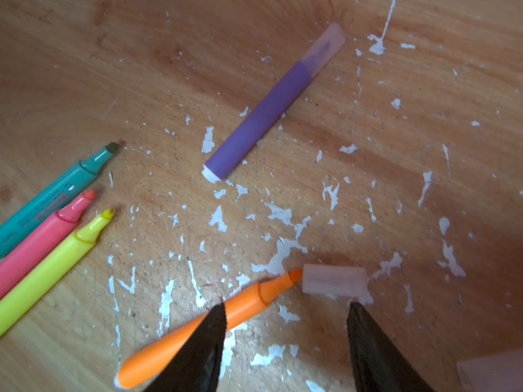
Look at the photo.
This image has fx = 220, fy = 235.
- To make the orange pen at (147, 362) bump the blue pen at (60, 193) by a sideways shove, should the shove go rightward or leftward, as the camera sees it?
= leftward
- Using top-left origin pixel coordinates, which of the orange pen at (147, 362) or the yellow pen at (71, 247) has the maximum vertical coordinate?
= the orange pen
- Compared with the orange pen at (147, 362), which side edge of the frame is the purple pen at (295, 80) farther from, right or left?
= left
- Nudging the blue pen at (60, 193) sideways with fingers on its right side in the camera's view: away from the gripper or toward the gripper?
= away from the gripper
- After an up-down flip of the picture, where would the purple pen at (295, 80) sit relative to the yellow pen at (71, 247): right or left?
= right
